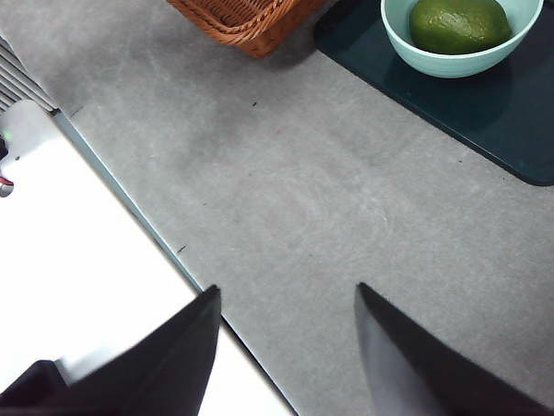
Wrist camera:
| EE-frame vertical error the dull green avocado at pixel x=453, y=21 | 8.2cm up |
| sideways offset of the dark tray at pixel x=511, y=112 from fingertips | 18.2cm right |
| the dull green avocado at pixel x=453, y=21 sideways distance from gripper | 13.1cm right |
| EE-frame vertical error the dark tray at pixel x=511, y=112 | 1.5cm up |
| the dull green avocado at pixel x=453, y=21 forward offset from the gripper tips along the tool axis | 24.9cm |
| fingertips to the dark tray at pixel x=511, y=112 along approach axis | 23.6cm |
